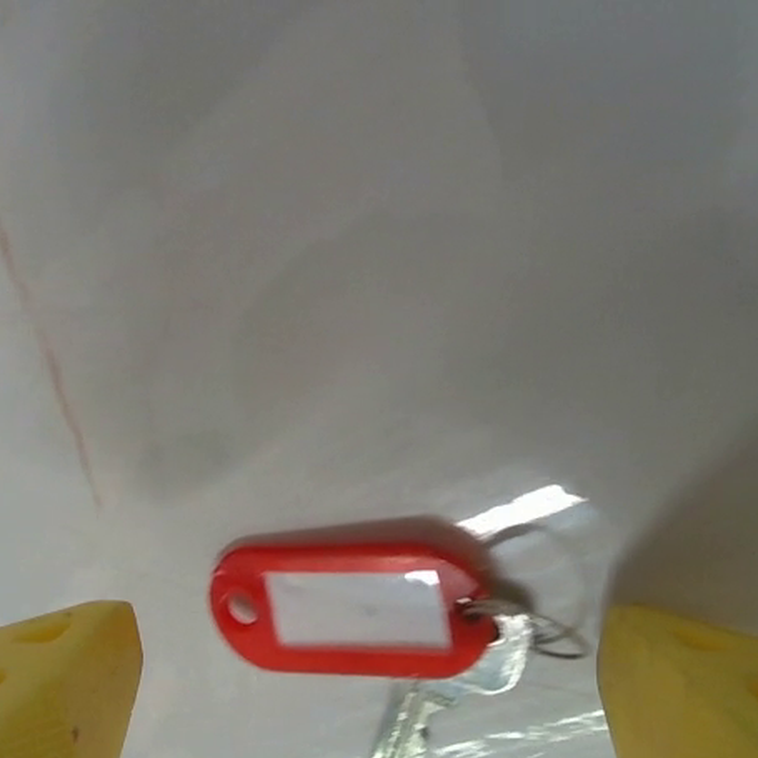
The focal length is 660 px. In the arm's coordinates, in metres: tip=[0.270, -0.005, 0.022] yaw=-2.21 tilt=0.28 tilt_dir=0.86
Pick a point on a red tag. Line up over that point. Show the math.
Red tag: at (347, 605)
Going straight down, the gripper lands at: (383, 595)
Error right in the picture ≈ -0.006 m
Error up in the picture ≈ -0.005 m
Picture right, in the arm's axes = (cos(yaw), sin(yaw)) = (cos(-2.21), sin(-2.21)) = (-0.597, -0.803)
Picture up, in the arm's axes = (-sin(yaw), cos(yaw)) = (0.803, -0.597)
Move = error right × picture right + error up × picture up = -0.006 × (-0.597, -0.803) + (-0.005) × (0.803, -0.597) = (0.000, 0.008) m
New position = tip + move = (0.270, -0.005) + (0.000, 0.008) = (0.270, 0.003) m
Distance to move = √(0.000² + 0.008²) = 0.008 m
Already lined up (within 0.02 m)? 0.008 < 0.02, so yes
